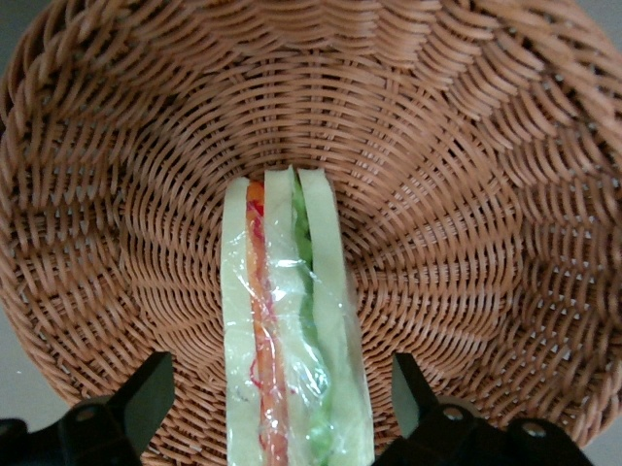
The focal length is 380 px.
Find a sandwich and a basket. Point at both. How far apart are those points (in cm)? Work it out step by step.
Sandwich: pixel (292, 331), depth ≈ 13.8 cm
Basket: pixel (466, 193), depth ≈ 17.4 cm
Gap across the image ≈ 9.6 cm
Depth gap = 17.4 − 13.8 = 3.6 cm
Distance = √(gap across the image² + depth gap²) = √(9.6² + 3.6²) = 10.3 cm
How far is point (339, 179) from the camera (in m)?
0.180
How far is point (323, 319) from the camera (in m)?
0.141
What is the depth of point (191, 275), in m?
0.211
